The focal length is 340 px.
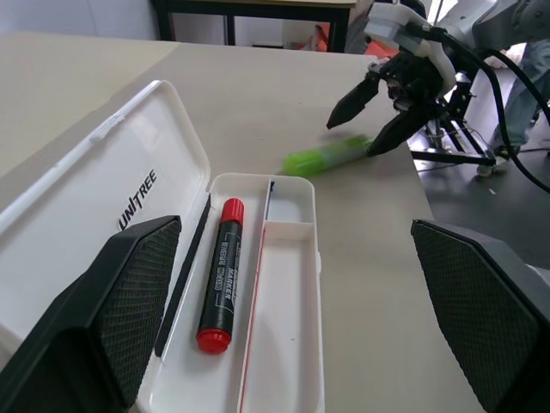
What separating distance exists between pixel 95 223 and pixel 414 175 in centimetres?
27.1

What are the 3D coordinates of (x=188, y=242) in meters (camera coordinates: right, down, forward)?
(-0.057, 0.023, 0.229)

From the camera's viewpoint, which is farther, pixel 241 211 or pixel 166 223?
pixel 241 211

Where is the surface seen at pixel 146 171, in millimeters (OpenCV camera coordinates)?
(-74, -21, 196)

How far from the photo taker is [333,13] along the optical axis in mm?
1066

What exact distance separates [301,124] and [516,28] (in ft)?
0.732

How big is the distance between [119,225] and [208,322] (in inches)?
2.62

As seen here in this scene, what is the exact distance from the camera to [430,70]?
1.000 ft

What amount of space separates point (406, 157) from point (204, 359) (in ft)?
0.899

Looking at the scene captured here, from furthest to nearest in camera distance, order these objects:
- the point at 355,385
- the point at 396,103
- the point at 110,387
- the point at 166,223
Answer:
the point at 396,103, the point at 355,385, the point at 166,223, the point at 110,387

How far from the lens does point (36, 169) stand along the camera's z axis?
0.322 metres

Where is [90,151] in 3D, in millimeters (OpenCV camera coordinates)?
(-84, -26, 154)

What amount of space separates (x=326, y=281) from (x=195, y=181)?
0.393 feet

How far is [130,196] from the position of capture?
0.179 meters

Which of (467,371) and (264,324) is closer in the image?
(467,371)

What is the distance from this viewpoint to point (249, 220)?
0.842ft

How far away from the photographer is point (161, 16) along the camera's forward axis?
1.146 meters

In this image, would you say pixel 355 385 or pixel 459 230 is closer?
pixel 459 230

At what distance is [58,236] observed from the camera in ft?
0.447

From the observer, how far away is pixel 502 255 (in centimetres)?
7.0

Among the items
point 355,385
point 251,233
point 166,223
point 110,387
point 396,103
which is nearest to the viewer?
point 110,387

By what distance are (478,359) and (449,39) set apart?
11.84 inches

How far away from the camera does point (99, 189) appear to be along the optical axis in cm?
15.9
